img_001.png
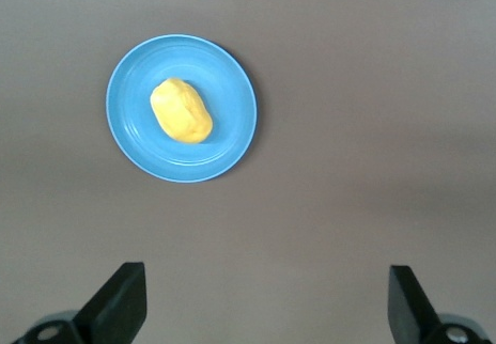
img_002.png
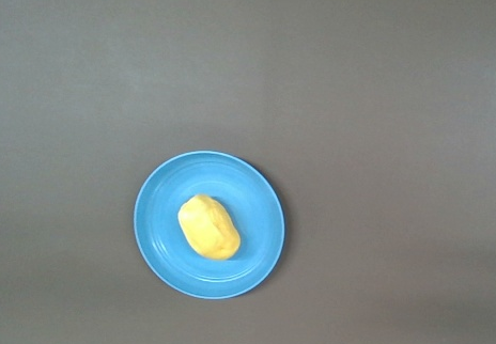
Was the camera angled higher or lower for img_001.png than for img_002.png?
lower

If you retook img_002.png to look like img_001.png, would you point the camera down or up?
down

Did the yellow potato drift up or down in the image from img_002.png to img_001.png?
up

